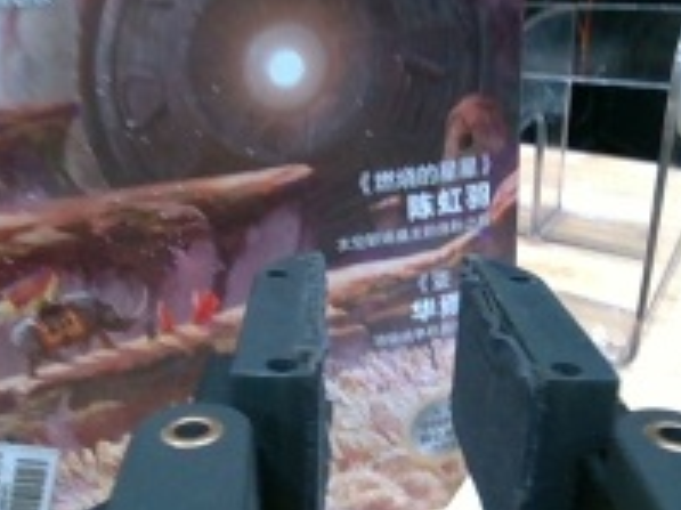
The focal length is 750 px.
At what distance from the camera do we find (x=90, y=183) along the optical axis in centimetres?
19.6

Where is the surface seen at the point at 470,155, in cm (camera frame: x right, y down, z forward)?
(3.9, -3.0, 22.8)

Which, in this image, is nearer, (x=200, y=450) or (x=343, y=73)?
(x=200, y=450)

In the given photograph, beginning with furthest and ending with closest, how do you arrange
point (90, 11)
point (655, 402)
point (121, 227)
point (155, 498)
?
point (655, 402) → point (121, 227) → point (90, 11) → point (155, 498)

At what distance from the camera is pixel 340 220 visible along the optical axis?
0.724 feet

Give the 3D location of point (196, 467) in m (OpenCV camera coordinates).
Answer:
(-0.013, 0.019, 0.065)

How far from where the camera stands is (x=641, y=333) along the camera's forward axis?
32.0 centimetres

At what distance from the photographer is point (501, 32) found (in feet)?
0.713

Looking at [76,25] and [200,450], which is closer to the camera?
[200,450]

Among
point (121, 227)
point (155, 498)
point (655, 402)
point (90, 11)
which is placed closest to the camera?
point (155, 498)

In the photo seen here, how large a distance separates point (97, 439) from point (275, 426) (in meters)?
0.165

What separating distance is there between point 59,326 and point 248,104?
0.266 feet

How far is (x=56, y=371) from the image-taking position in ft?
0.688

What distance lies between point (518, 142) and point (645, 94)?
1818 mm

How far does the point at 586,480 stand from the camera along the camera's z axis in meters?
0.072

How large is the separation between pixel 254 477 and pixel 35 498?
0.608 feet

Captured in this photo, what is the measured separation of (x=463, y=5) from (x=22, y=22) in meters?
0.115

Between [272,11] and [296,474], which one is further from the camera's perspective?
[272,11]

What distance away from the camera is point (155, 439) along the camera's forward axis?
0.228 feet

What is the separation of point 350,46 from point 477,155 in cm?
5.4

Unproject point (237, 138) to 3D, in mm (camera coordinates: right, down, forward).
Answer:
(-28, -31, 204)

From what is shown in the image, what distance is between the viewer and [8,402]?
8.19 inches

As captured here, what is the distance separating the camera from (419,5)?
0.206m
